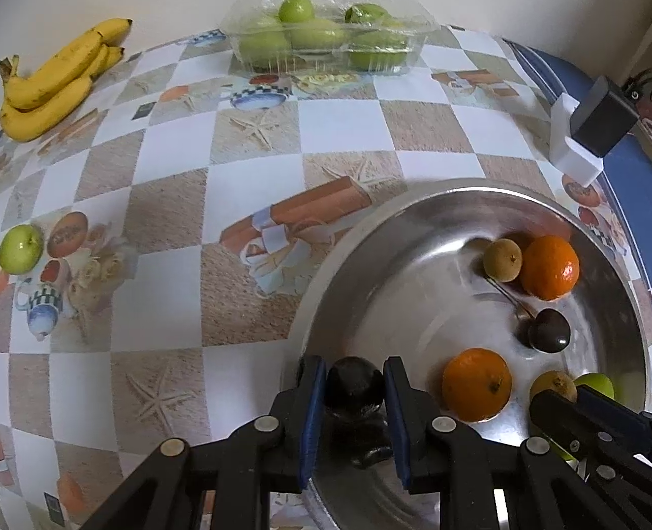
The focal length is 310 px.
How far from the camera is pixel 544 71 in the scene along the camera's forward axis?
29.5cm

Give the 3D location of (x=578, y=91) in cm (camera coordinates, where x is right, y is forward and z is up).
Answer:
(36.0, 29.1, 26.5)

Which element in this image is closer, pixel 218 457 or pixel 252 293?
pixel 218 457

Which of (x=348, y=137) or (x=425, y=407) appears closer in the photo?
(x=425, y=407)

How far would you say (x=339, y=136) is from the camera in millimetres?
218

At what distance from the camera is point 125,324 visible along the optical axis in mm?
164

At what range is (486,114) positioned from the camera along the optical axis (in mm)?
239

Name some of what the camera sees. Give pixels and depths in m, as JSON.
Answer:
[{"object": "small dark fruit", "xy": [355, 382], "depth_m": 0.110}, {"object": "tablecloth", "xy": [167, 163], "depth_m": 0.209}]

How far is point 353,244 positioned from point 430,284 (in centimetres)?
5.8

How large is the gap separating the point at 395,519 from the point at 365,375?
93 millimetres

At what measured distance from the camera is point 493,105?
0.246 metres

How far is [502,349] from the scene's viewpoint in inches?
6.25

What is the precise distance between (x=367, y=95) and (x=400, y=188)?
104mm

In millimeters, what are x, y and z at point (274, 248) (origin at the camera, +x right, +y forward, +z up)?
(-30, 182, 10)

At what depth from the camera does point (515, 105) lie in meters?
0.251

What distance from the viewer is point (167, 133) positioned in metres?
0.222

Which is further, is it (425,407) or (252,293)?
(252,293)
